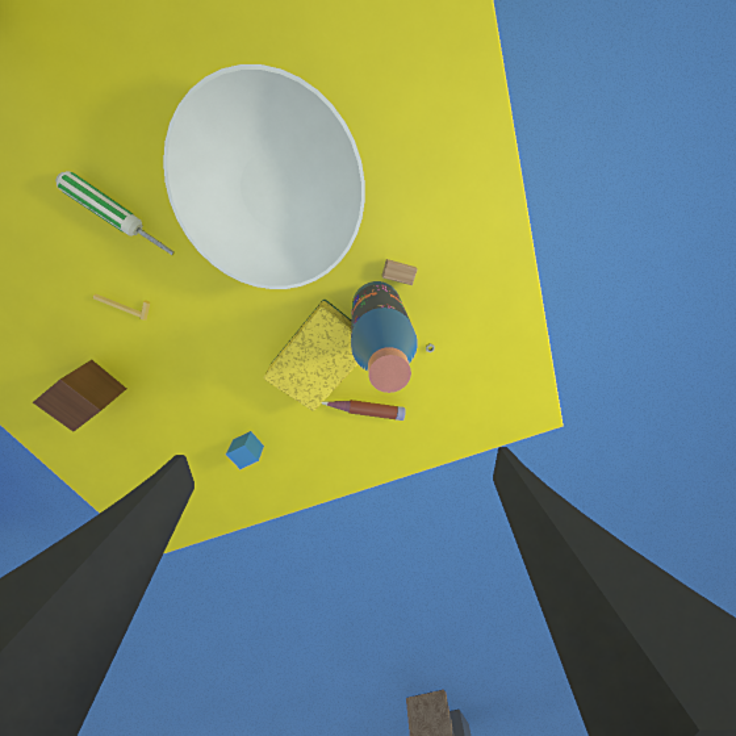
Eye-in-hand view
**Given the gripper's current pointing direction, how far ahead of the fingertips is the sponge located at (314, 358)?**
Around 9.8 in forward.

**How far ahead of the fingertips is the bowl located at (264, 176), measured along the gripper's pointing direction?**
10.9 in or so.

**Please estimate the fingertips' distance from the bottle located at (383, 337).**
The gap is 5.8 in.

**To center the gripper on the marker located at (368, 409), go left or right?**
From what I can see, right.

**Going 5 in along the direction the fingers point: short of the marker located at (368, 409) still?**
yep

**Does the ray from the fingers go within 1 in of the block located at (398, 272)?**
nope

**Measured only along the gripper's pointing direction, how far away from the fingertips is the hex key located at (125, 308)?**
The hex key located at (125, 308) is 10.7 in ahead.

